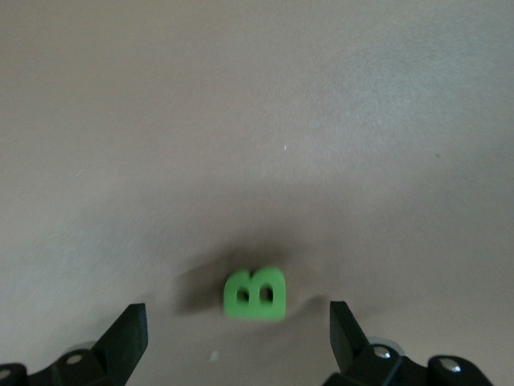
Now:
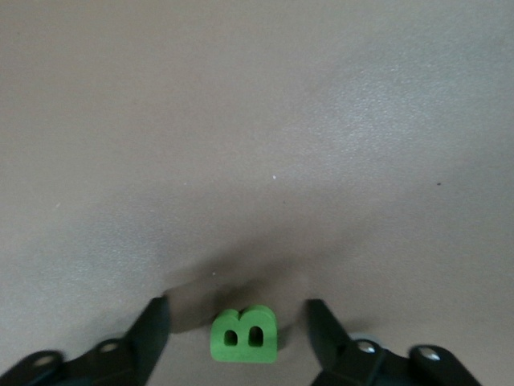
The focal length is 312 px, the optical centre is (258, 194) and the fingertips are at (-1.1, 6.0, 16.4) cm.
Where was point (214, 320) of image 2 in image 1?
[227, 279]
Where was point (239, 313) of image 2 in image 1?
[250, 272]
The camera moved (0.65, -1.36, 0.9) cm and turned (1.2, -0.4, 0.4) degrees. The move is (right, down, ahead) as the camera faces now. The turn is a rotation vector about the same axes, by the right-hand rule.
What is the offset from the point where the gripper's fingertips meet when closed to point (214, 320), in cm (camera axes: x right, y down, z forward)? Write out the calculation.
Same point in image 1: (227, 279)
Lens distortion: small
Corrected for the turn = (227, 279) rotated by (-1.2, 0.4, -0.4) degrees = (230, 286)
Parallax in y = 286 - 320 = -34 px
Pixels from centre = 286 - 194 = 92 px
Depth = (focal length × move down - pixels from centre × move ahead) / parallax = (312 × (-1.36) - 92 × 0.9) / (-34) = (-424.32 - 82.8) / (-34) = -507.12 / (-34) = 14.9 cm
Right of the camera = (x - centre x) × depth / focal length = (214 - 258) × 14.9 / 312 = -2.1 cm
Down from the camera = (y - centre y) × depth / focal length = (320 - 194) × 14.9 / 312 = 6.0 cm
Offset = (right, down, depth) - fingertips = (-2.1, 6.0, 14.9) - (-1.1, 6.0, 16.4) = (-1.0, 0.0, -1.5) cm
Between the fingers? yes
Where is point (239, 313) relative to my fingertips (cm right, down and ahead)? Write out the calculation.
Same point in image 1: (250, 272)
Lens distortion: small
Corrected for the turn = (250, 272) rotated by (-1.2, 0.4, -0.4) degrees = (253, 279)
Parallax in y = 279 - 313 = -34 px
Pixels from centre = 279 - 194 = 85 px
Depth = (focal length × move down - pixels from centre × move ahead) / parallax = (312 × (-1.36) - 85 × 0.9) / (-34) = (-424.32 - 76.5) / (-34) = -500.82 / (-34) = 14.7 cm
Right of the camera = (x - centre x) × depth / focal length = (239 - 258) × 14.7 / 312 = -0.9 cm
Down from the camera = (y - centre y) × depth / focal length = (313 - 194) × 14.7 / 312 = 5.6 cm
Offset = (right, down, depth) - fingertips = (-0.9, 5.6, 14.7) - (-1.1, 6.0, 16.4) = (0.2, -0.4, -1.7) cm
Between the fingers? yes
